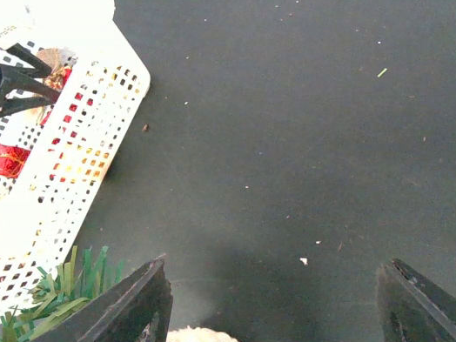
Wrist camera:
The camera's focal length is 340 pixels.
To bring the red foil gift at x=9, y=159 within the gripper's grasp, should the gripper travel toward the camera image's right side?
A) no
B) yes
A) no

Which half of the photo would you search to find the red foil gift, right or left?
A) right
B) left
B) left

